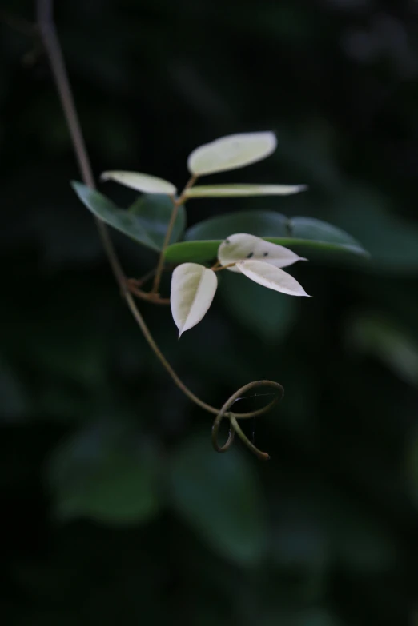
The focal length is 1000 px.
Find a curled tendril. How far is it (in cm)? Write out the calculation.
Location: (243, 416)
Edges: (219, 451), (270, 380)
Size in pixels = sqrt((270 - 219)^2 + (451 - 380)^2) = 87 px
True size ≈ 2.8 cm
Depth = focal length * true size / size in pixels = 1000 * 2.8 / 87 = 32.2 cm
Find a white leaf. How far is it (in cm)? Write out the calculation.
Location: (244, 189)
Edges: (186, 191), (307, 188)
Size in pixels = sqrt((307 - 186)^2 + (191 - 188)^2) = 121 px
True size ≈ 4.6 cm
Depth = focal length * true size / size in pixels = 1000 * 4.6 / 121 = 38.0 cm
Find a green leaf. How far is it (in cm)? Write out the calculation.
Location: (264, 229)
Edges: (168, 246), (349, 235)
Size in pixels = sqrt((349 - 168)^2 + (246 - 235)^2) = 181 px
True size ≈ 7.0 cm
Depth = focal length * true size / size in pixels = 1000 * 7.0 / 181 = 38.7 cm
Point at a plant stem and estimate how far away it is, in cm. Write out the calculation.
Location: (170, 232)
Edges: (151, 293), (192, 176)
Size in pixels = sqrt((192 - 151)^2 + (293 - 176)^2) = 124 px
True size ≈ 4.7 cm
Depth = focal length * true size / size in pixels = 1000 * 4.7 / 124 = 37.9 cm
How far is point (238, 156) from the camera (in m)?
0.388
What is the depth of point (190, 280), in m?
0.334
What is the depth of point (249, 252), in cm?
34.6
